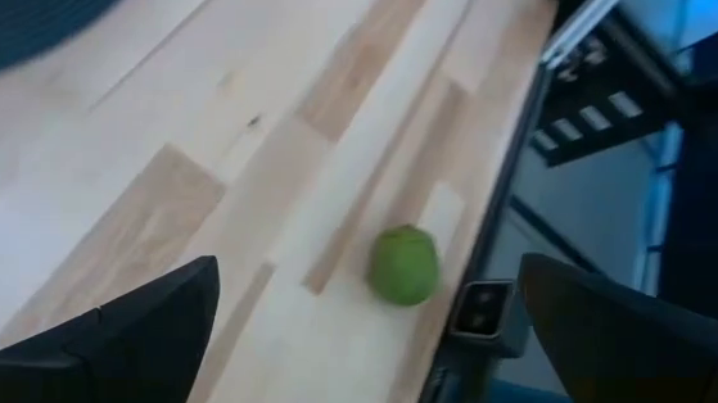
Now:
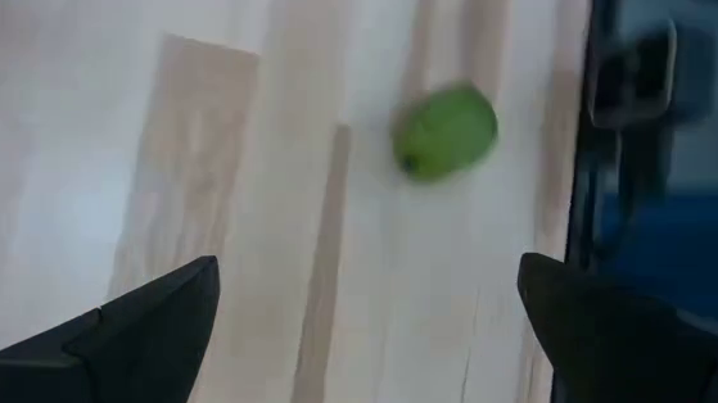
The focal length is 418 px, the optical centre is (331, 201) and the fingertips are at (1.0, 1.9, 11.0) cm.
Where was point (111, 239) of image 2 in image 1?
[30, 287]
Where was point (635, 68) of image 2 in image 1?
[486, 302]
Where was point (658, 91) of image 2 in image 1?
[494, 329]
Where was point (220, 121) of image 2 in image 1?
[176, 222]
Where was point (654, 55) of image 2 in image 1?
[498, 300]
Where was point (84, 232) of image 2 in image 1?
[4, 277]
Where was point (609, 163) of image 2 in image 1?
[456, 368]
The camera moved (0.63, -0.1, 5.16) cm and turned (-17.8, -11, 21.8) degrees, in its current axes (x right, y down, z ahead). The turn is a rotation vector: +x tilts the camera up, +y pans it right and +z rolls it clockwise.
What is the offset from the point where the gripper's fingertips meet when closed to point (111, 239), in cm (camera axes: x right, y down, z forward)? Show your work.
Same point in image 1: (30, 287)
Lens distortion: small
Without the rotation = (30, 287) rotated by (17.8, 11, -21.8) degrees = (169, 233)
Shift in x = 169 − 111 = 58 px
Pixels from centre = 169 − 331 = -162 px
Depth = (focal length × move right − pixels from centre × move ahead) / shift = (418 × 0.63 − (-162) × 5.16) / 58 = (263.34 − (-835.92)) / 58 = 1099.26 / 58 = 19.0 cm
Right of the camera = (x − centre x) × depth / focal length = (111 − 331) × 19.0 / 418 = -10.0 cm
Down from the camera = (y − centre y) × depth / focal length = (239 − 201) × 19.0 / 418 = 1.7 cm
From the fingertips = (right, down, depth) − fingertips = (-10.0, 1.7, 19.0) − (1.0, 1.9, 11.0) = (-11.0, -0.2, 8.0) cm
Is that point where the fingertips would close? no
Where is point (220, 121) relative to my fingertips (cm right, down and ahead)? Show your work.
Same point in image 1: (176, 222)
Lens distortion: small
Without the rotation = (176, 222) rotated by (17.8, 11, -21.8) degrees = (253, 135)
Shift in x = 253 − 220 = 33 px
Pixels from centre = 253 − 331 = -78 px
Depth = (focal length × move right − pixels from centre × move ahead) / shift = (418 × 0.63 − (-78) × 5.16) / 33 = (263.34 − (-402.48)) / 33 = 665.82 / 33 = 20.2 cm
Right of the camera = (x − centre x) × depth / focal length = (220 − 331) × 20.2 / 418 = -5.4 cm
Down from the camera = (y − centre y) × depth / focal length = (121 − 201) × 20.2 / 418 = -3.9 cm
From the fingertips = (right, down, depth) − fingertips = (-5.4, -3.9, 20.2) − (1.0, 1.9, 11.0) = (-6.4, -5.8, 9.2) cm
Is that point where the fingertips would close? no
